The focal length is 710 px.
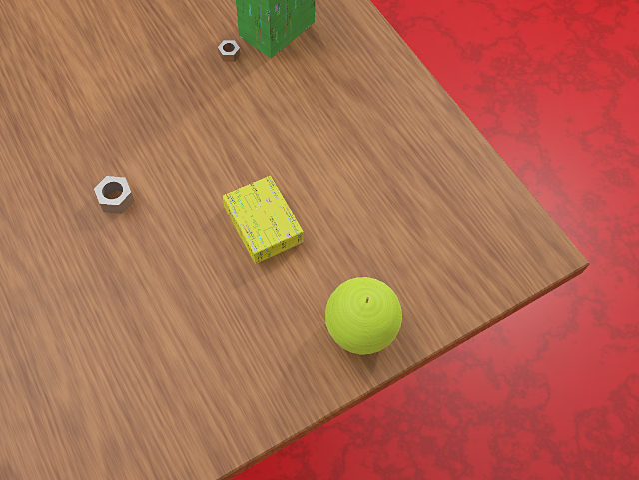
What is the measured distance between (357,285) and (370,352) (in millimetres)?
72

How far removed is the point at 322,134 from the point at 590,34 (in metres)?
1.600

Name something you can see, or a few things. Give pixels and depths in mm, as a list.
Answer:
- box (263,219): 820 mm
- nut (110,187): 854 mm

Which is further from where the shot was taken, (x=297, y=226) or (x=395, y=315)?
(x=297, y=226)

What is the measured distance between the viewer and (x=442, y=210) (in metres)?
0.867

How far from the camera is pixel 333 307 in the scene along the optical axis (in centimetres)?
73.6

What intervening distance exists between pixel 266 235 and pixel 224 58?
0.290 meters

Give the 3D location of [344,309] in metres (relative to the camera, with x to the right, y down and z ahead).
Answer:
(0.026, 0.071, 0.726)

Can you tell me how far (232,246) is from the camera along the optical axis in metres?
0.834

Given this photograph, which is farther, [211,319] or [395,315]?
[211,319]

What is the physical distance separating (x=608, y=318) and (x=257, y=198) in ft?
4.032

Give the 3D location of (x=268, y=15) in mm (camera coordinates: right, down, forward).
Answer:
(-65, -285, 900)

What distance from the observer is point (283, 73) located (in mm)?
958

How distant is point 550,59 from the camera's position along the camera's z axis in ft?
6.997

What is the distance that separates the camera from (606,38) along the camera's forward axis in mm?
2180

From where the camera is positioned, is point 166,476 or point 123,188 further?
point 123,188

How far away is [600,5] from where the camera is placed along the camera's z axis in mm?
2245

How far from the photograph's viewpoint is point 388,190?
87.7cm
